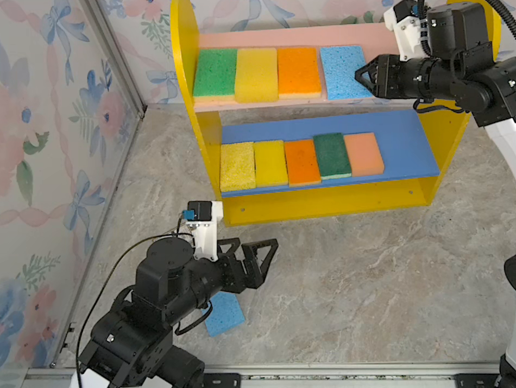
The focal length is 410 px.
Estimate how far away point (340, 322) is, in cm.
84.3
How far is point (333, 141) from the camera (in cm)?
94.0
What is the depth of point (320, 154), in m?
0.911
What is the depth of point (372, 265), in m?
0.923
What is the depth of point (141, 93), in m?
1.220
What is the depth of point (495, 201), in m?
1.028
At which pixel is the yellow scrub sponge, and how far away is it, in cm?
(271, 156), 91.7 cm
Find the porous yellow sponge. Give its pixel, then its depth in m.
(237, 159), 0.911 m
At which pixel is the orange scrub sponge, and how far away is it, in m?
(301, 159), 0.910 m
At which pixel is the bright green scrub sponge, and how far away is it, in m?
(214, 72), 0.687 m
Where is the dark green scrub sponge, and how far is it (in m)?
(331, 149), 0.924 m
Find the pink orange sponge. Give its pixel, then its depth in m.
(365, 157), 0.911 m
